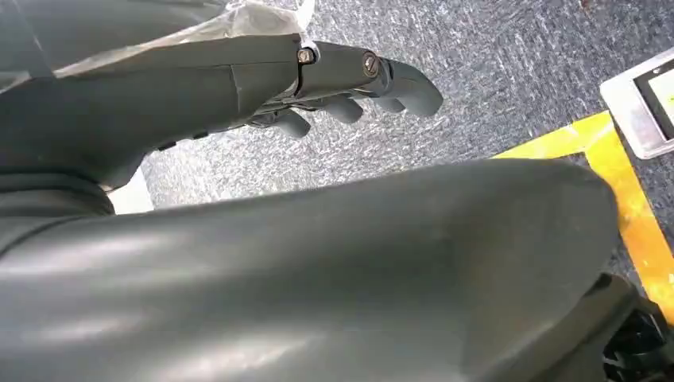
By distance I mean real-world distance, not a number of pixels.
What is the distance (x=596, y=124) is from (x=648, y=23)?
13.5cm

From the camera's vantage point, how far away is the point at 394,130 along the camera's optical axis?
0.714 metres

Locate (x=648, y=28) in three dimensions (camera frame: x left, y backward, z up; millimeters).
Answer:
(-401, -442, 216)

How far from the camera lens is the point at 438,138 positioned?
65.3 cm

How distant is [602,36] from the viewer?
0.472m

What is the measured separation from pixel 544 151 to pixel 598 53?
15.1 centimetres

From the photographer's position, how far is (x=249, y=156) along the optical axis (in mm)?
1053

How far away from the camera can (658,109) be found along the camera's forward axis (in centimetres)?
44.4

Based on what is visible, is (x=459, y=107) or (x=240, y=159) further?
(x=240, y=159)

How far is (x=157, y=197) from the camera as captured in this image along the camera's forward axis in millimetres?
1533

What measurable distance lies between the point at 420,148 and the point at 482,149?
122mm

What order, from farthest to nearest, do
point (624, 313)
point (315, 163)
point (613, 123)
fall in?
point (315, 163)
point (613, 123)
point (624, 313)

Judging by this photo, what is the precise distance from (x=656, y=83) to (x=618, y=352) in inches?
17.12

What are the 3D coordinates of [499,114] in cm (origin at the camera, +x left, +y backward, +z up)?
(-26.5, -57.4, 13.2)

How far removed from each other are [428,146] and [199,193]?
3.111 feet

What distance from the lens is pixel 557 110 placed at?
51.9 cm

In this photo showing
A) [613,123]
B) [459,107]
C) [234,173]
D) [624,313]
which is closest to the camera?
[624,313]

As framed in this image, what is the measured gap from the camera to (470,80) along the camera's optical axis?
1.956 feet

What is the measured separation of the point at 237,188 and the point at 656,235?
3.367ft

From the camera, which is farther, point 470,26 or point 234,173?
point 234,173

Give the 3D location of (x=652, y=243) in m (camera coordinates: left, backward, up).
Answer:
(-0.437, -0.475, -0.072)

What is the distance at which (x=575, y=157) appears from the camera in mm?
512
